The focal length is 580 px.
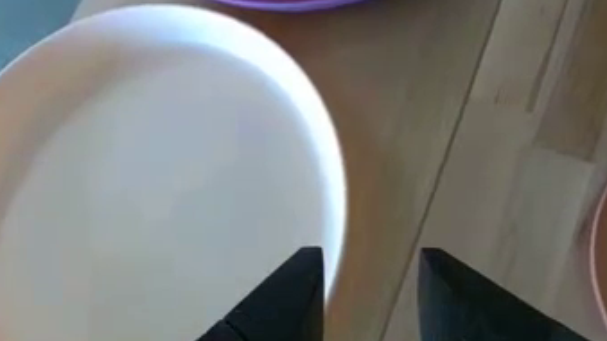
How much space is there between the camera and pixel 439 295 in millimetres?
89

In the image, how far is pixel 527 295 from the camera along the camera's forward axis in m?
0.34

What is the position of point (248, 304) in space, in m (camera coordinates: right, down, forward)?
(-0.007, 0.018, 0.079)

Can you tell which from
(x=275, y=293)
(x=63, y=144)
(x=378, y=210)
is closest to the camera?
(x=275, y=293)

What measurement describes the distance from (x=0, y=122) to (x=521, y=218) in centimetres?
29.2

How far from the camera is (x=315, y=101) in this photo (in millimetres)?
223

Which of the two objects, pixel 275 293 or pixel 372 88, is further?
pixel 372 88

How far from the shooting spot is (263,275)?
23.1 cm

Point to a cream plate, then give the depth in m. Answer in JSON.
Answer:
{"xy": [135, 196], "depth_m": 0.254}

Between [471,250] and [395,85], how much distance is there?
159 mm

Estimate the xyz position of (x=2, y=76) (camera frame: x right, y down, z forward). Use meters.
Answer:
(-0.136, -0.043, 0.267)

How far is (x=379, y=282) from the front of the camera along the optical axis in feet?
0.72

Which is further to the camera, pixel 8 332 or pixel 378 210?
pixel 8 332

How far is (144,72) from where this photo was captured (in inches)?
10.67

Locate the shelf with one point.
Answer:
[467,115]

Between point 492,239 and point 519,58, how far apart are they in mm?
126

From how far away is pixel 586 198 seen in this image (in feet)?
1.15

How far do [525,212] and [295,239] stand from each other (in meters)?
0.19

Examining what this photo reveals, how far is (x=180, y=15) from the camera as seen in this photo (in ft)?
0.84
